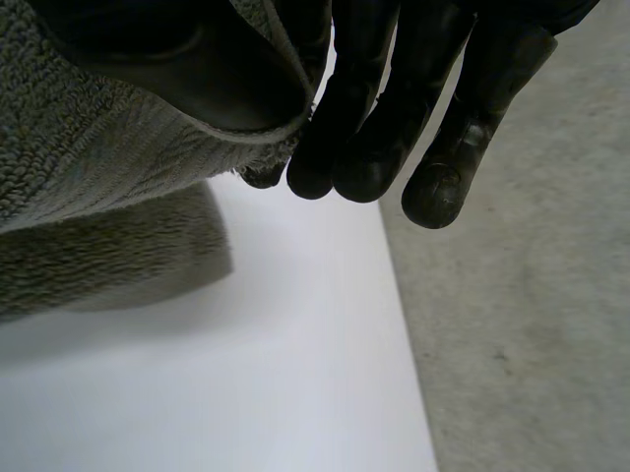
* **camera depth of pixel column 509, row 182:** 19 in
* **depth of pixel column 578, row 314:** 17 in
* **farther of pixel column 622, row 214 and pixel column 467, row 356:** Pixel column 467, row 356
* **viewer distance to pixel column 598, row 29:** 17 in
